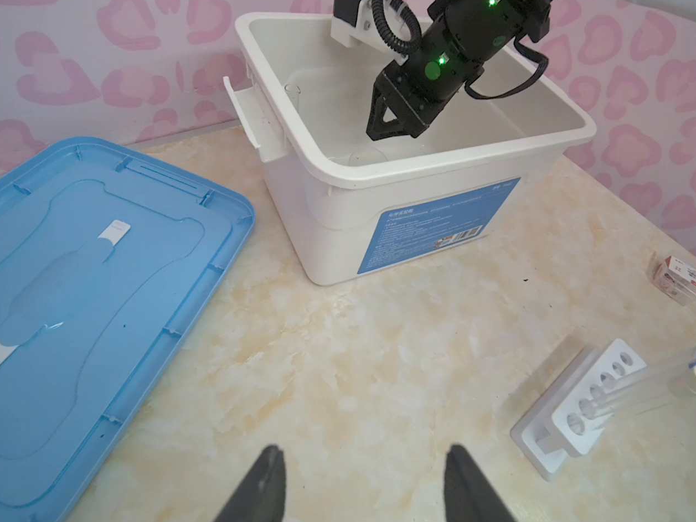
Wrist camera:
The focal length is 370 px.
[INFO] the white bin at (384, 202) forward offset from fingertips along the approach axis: 235 mm
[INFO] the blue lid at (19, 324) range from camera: 311 mm
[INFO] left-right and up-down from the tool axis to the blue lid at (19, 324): Left by 283 mm, down by 102 mm
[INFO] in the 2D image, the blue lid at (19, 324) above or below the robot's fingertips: Above
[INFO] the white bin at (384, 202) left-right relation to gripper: Right
